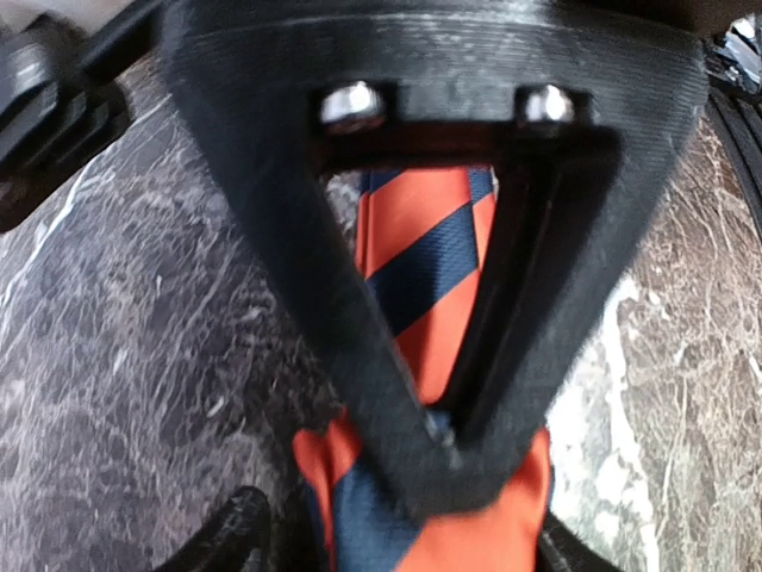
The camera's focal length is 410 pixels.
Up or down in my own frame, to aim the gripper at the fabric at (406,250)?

up

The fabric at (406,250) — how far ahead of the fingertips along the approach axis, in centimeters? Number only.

5.1

